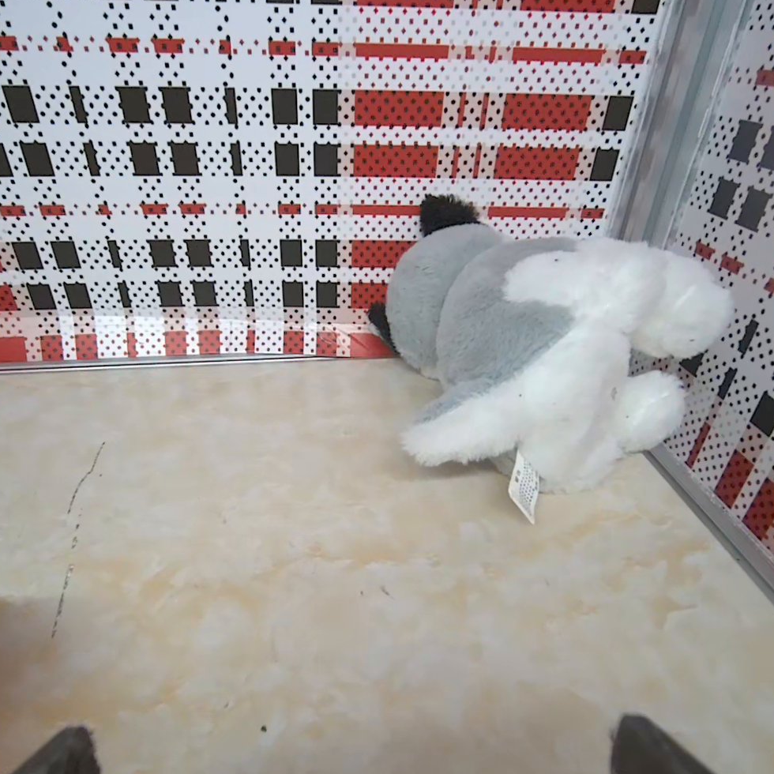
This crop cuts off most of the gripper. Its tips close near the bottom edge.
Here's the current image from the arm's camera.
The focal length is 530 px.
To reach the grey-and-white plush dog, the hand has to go right.
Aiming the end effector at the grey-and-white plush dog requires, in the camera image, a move up.
